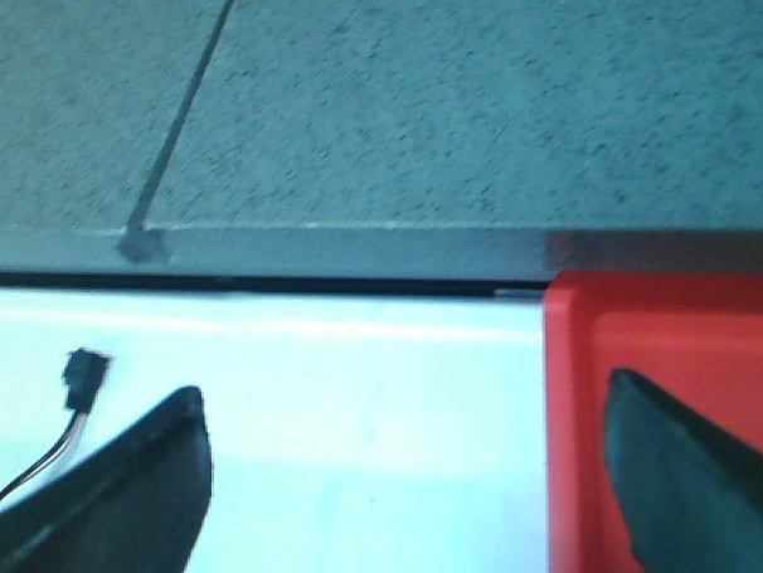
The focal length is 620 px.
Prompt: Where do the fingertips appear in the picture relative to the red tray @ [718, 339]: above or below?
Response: Below.

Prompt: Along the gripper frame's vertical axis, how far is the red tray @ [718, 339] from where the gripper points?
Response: Down: 80 mm.

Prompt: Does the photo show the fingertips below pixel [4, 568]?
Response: No.

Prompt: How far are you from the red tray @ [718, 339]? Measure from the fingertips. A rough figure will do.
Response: 258 mm.

